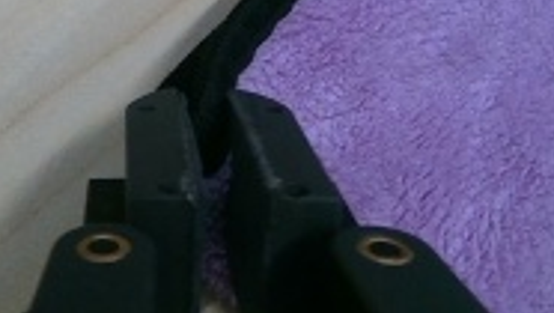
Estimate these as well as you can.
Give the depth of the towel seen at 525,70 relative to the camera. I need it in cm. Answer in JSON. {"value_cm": 12.9}
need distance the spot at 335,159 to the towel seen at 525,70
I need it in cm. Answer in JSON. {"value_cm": 4.6}
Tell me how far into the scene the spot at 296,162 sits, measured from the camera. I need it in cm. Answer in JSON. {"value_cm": 8.4}
